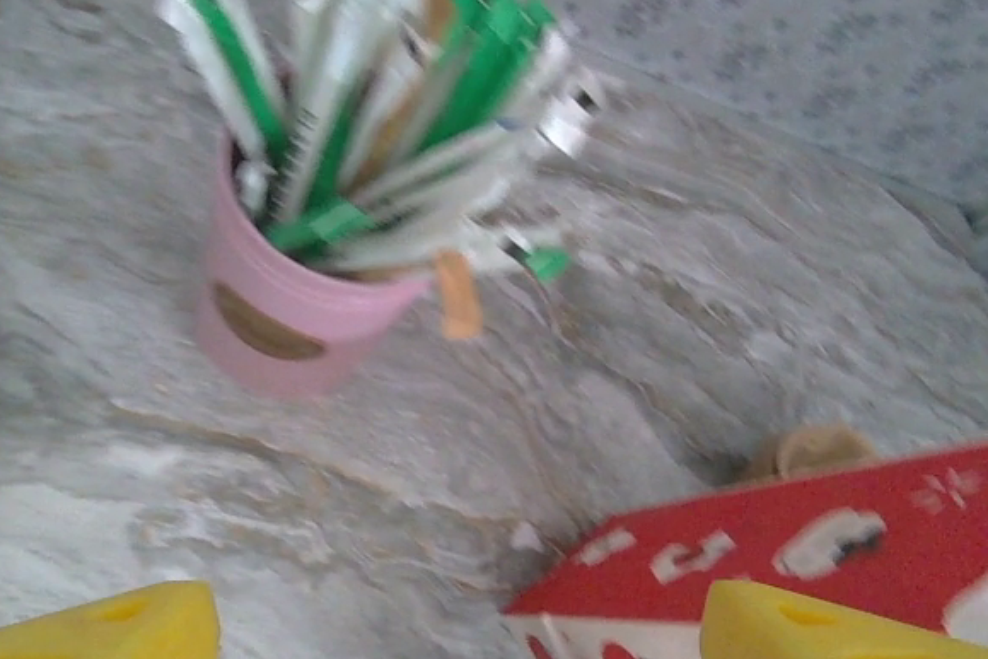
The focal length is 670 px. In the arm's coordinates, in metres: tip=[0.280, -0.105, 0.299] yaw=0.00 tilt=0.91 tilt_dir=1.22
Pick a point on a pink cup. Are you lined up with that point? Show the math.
Pink cup: pixel (290, 314)
Going straight down, the gripper lands at: (228, 632)
Error right in the picture: about -0.003 m
Error up in the picture: about 0.123 m
Picture right, in the arm's axes = (cos(yaw), sin(yaw)) = (cos(0.00), sin(0.00)) = (1.000, 0.000)
Picture up, in the arm's axes = (-sin(yaw), cos(yaw)) = (0.000, 1.000)
Move = error right * picture right + error up * picture up = -0.003 * (1.000, 0.000) + 0.123 * (0.000, 1.000) = (-0.003, 0.123) m
Goal = tip + move = (0.280, -0.105) + (-0.003, 0.123) = (0.277, 0.018) m
Distance to move = sqrt((-0.003)^2 + 0.123^2) = 0.123 m
Lined up (within 0.02 m)? 0.123 >= 0.02, so no
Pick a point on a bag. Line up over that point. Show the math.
Bag: pixel (801, 554)
Going straight down, the gripper lands at: (228, 632)
Error right in the picture: about 0.186 m
Error up in the picture: about 0.028 m
Picture right, in the arm's axes = (cos(yaw), sin(yaw)) = (cos(0.00), sin(0.00)) = (1.000, 0.000)
Picture up, in the arm's axes = (-sin(yaw), cos(yaw)) = (0.000, 1.000)
Move = error right * picture right + error up * picture up = 0.186 * (1.000, 0.000) + 0.028 * (0.000, 1.000) = (0.186, 0.028) m
Goal = tip + move = (0.280, -0.105) + (0.186, 0.028) = (0.466, -0.077) m
Distance to move = sqrt(0.186^2 + 0.028^2) = 0.188 m
Lined up before the move (within 0.02 m)? 0.188 >= 0.02, so no
